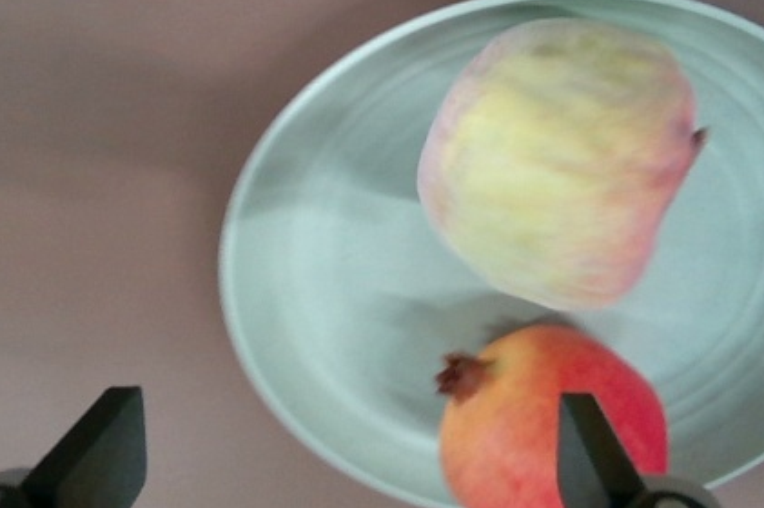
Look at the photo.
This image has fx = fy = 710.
1. For the pale yellow-green fruit, is its width over 0.09 metres? Write 1 for yes and 0 for no.
0
2. Depth-wise, the red apple or the pale yellow-green fruit: which comes first?
The pale yellow-green fruit
3. How far are the pale yellow-green fruit seen at (559,164) and the red apple seen at (543,447) from each other?
Roughly 0.106 metres
